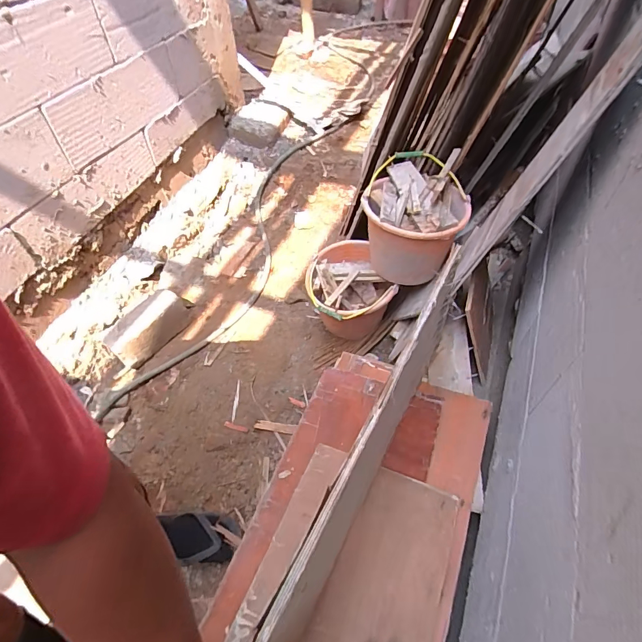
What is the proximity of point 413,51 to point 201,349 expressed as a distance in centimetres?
117.3

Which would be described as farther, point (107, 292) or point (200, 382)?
point (107, 292)

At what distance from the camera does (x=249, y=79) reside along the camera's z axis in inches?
96.77

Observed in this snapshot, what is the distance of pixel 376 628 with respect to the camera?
63.8 cm

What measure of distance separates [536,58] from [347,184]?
2.973 ft

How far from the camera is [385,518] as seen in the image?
0.75m

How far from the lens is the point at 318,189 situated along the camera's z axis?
2.00 m

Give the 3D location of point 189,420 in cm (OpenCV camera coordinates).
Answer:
(-42.0, 32.0, 124.1)

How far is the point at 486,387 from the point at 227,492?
2.652 ft

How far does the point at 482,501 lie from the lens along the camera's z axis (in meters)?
0.79

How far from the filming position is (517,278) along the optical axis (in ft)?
4.95

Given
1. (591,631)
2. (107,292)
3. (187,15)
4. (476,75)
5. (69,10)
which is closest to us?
(591,631)

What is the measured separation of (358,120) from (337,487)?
234.8 centimetres

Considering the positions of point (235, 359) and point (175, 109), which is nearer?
point (235, 359)

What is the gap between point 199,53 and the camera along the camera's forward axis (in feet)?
6.07

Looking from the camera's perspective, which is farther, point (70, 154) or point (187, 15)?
point (187, 15)

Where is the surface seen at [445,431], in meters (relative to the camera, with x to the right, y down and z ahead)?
(0.283, 0.252, 0.882)

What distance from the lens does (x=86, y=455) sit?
232mm

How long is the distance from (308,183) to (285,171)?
0.15 meters

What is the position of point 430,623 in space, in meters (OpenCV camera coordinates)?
(0.178, 0.490, 0.627)

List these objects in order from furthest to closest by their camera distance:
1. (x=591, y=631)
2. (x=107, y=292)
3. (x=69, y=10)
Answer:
(x=107, y=292) → (x=69, y=10) → (x=591, y=631)

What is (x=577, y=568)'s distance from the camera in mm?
355

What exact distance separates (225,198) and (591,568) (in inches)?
81.19
